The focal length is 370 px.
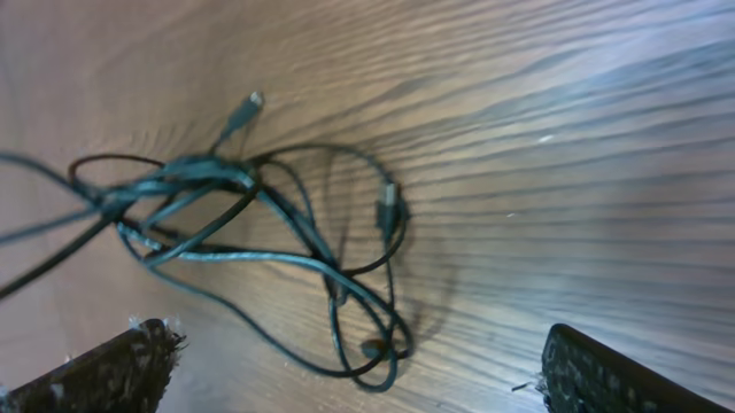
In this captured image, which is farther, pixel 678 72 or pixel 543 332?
pixel 543 332

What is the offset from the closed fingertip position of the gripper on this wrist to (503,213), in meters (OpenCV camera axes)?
(0.070, -0.030, 0.091)

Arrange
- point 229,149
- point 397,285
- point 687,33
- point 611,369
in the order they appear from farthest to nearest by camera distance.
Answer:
point 229,149 → point 397,285 → point 687,33 → point 611,369

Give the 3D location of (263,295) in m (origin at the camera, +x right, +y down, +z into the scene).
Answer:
(-0.086, 0.078, 0.320)

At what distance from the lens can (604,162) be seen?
0.512 ft

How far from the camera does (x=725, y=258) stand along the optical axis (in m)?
0.138

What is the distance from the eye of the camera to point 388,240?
0.230 metres

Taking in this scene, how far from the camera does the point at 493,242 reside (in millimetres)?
191

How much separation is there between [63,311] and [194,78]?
70.5 centimetres

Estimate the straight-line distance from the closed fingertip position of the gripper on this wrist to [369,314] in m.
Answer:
0.160

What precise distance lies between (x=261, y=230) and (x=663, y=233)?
259 mm

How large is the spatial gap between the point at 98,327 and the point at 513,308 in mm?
703

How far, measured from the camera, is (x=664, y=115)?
0.142 m

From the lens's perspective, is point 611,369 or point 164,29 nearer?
point 611,369

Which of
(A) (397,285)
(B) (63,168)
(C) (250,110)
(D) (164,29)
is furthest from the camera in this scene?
(B) (63,168)

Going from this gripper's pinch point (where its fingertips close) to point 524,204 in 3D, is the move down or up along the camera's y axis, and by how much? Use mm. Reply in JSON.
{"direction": "up", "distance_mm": 35}

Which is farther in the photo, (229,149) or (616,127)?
(229,149)

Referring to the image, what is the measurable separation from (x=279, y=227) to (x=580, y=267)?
206 mm

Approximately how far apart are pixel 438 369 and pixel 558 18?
195mm

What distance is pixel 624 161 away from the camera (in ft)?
0.499

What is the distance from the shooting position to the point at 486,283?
19.7 centimetres

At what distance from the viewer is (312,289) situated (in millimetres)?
280

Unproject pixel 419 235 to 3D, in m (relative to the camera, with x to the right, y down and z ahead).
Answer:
(0.032, 0.018, 0.217)

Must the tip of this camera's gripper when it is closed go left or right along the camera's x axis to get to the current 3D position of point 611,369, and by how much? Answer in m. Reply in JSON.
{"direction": "right", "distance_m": 0.047}

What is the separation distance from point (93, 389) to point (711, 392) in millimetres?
208

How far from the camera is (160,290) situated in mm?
447

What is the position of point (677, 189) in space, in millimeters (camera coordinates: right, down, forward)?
(122, -6, 143)
